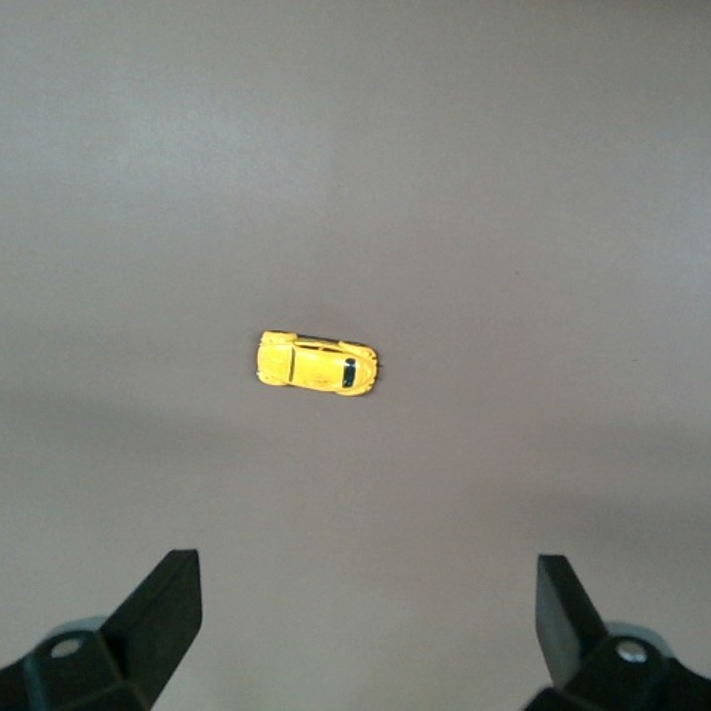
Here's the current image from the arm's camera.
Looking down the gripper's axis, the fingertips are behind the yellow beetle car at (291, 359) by 33.3cm.
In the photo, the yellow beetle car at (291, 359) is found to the left of the gripper.
